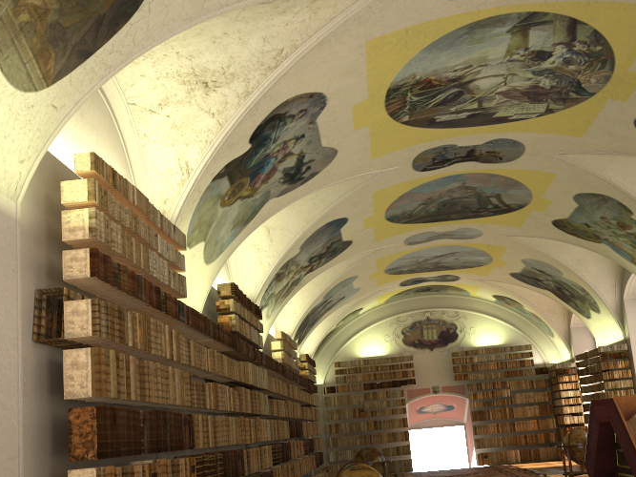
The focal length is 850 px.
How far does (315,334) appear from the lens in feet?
115

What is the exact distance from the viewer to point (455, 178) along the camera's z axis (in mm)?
20033

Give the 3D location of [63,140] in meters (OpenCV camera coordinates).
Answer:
(-2.83, -1.08, 9.42)

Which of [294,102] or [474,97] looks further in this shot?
[474,97]

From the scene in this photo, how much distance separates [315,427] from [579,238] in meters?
12.9

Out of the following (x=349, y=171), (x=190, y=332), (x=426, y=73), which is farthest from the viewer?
(x=349, y=171)

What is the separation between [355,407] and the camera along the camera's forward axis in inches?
1440

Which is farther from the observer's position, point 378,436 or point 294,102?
point 378,436

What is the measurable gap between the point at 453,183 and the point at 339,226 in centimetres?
298

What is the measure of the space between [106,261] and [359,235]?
1489cm

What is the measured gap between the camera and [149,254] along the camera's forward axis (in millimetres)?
10089

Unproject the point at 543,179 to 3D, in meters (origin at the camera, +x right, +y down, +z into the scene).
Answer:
(5.31, -1.38, 19.87)

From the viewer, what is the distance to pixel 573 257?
26.4 m

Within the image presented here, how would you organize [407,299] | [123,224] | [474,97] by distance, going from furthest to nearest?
[407,299] > [474,97] > [123,224]

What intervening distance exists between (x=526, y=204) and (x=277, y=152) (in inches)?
399

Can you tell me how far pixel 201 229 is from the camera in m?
13.7

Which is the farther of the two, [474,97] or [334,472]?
[334,472]

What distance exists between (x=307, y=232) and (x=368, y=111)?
18.6 ft

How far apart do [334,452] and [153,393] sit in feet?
88.3

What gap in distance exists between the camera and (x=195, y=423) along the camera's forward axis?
11645mm

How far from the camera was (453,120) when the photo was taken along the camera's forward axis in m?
16.1

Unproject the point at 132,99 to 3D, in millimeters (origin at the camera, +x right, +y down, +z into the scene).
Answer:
(-2496, -1861, 11402)

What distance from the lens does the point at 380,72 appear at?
13.1 meters
